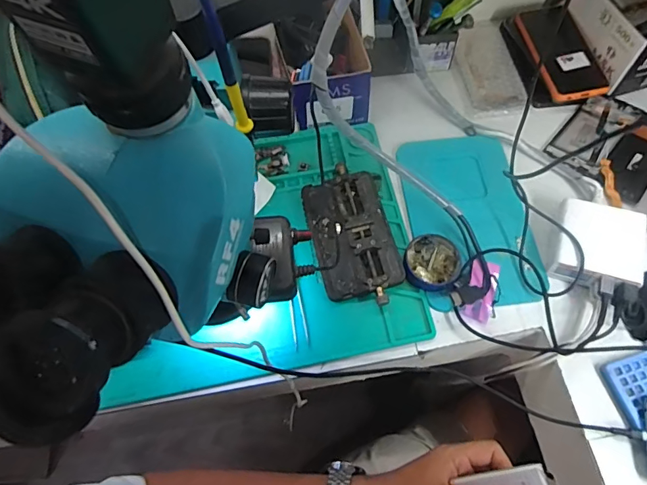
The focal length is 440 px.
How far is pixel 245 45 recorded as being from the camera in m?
0.628

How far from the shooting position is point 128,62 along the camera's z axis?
0.177m

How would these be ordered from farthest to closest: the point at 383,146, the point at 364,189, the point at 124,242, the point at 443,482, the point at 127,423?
the point at 127,423 → the point at 383,146 → the point at 364,189 → the point at 443,482 → the point at 124,242

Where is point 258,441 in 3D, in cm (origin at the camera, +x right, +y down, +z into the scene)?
(-16.3, 50.7, 112.1)

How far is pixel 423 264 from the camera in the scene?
482 millimetres

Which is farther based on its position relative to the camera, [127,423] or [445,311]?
[127,423]

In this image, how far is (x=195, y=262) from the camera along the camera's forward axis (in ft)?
0.691

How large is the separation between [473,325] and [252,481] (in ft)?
0.873

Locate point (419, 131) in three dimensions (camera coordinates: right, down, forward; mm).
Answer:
(129, -148, 577)

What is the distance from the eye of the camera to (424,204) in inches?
20.77

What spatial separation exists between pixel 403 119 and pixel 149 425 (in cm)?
97.4

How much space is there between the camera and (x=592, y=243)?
1.498ft

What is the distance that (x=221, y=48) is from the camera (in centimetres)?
28.6

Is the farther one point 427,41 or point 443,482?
point 427,41

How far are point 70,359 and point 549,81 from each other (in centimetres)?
60.4

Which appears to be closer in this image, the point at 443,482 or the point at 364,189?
the point at 443,482

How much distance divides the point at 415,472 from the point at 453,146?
1.271ft

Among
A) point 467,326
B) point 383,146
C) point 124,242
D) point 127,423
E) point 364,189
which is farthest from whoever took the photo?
point 127,423

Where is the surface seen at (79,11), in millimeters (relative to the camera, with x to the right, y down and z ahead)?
(-81, -77, 150)

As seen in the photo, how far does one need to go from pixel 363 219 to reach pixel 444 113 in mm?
206

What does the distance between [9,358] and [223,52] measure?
0.211 metres

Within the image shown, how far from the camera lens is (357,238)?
493mm

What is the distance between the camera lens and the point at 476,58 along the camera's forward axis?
623 mm
